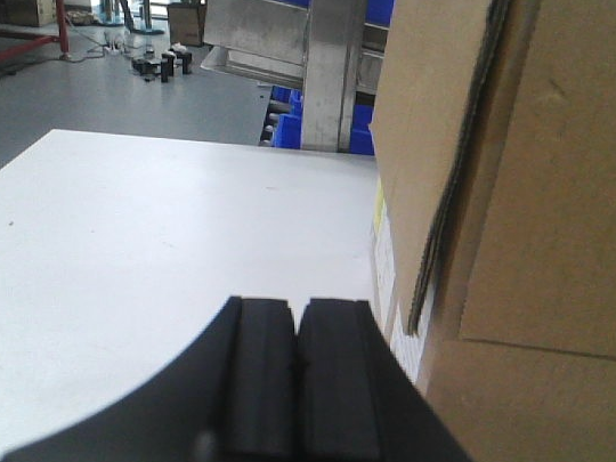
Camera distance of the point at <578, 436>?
It's roughly 22.7cm from the lens.
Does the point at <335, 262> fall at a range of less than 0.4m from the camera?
no
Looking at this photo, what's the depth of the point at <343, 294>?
Roughly 45.2cm from the viewpoint.
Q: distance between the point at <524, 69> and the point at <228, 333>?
Roughly 11.9cm in a straight line.
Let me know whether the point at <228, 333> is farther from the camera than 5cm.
yes
